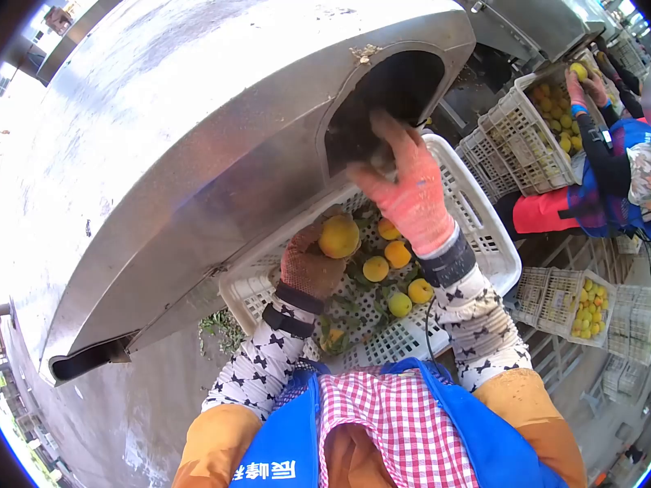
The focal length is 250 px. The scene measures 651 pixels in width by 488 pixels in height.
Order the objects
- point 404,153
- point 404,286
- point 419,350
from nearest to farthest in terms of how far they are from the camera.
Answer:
point 404,153 → point 419,350 → point 404,286

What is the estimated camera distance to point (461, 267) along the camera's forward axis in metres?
0.245

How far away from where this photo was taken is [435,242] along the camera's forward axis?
0.805 feet

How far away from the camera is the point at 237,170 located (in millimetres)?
184

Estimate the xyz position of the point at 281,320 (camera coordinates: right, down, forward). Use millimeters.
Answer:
(-59, 99, 313)

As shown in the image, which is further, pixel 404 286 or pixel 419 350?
pixel 404 286

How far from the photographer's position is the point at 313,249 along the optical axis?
1.146 feet

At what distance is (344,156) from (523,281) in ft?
5.058

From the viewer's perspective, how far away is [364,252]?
2.220 ft

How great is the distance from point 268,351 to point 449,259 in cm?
25.3

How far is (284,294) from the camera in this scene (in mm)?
329

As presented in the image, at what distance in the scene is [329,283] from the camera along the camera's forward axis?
1.129 feet

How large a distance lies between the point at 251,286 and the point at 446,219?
440mm

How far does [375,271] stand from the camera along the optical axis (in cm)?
65.3

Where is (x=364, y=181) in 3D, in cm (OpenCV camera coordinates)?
(4.0, -6.4, 24.8)

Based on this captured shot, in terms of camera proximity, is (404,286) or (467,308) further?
(404,286)

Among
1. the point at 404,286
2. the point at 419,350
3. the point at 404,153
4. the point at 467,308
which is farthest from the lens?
the point at 404,286

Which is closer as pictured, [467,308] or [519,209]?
[467,308]

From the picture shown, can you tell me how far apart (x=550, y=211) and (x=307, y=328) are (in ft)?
2.756

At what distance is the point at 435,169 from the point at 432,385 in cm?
21.2

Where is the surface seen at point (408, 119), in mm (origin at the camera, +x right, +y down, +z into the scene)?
(136, -209, 364)

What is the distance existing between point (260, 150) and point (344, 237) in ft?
0.602

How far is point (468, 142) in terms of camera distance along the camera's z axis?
0.931m
